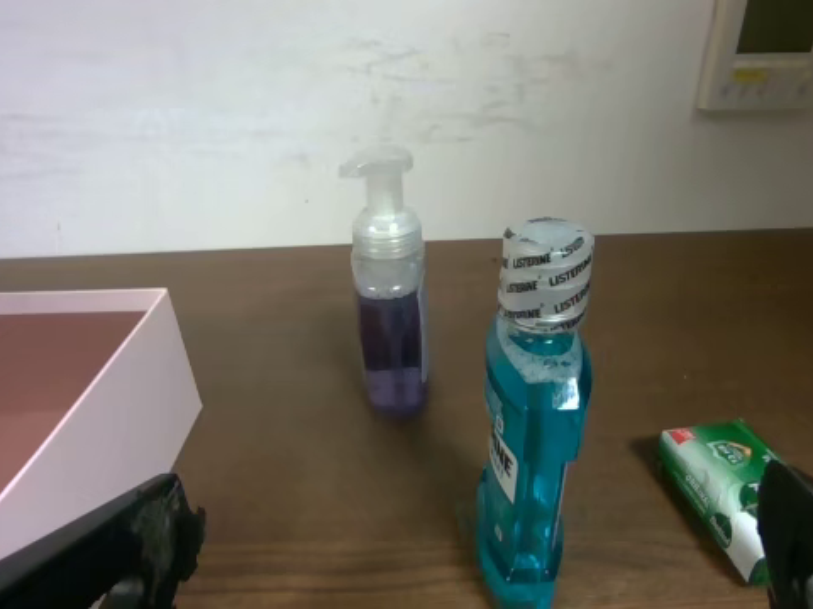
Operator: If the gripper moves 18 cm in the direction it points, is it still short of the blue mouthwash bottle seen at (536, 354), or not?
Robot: No.
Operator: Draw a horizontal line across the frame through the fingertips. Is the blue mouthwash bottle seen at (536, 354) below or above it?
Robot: Above.
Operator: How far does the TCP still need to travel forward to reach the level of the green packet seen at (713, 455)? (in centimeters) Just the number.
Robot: 16.2
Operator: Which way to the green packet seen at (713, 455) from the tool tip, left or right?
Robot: right
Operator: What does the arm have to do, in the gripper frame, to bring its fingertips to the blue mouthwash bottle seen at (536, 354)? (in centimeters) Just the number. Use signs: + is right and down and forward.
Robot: [+2.9, +2.4, +9.4]
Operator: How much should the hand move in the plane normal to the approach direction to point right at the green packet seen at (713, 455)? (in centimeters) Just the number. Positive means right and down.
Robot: [+14.0, +12.5]
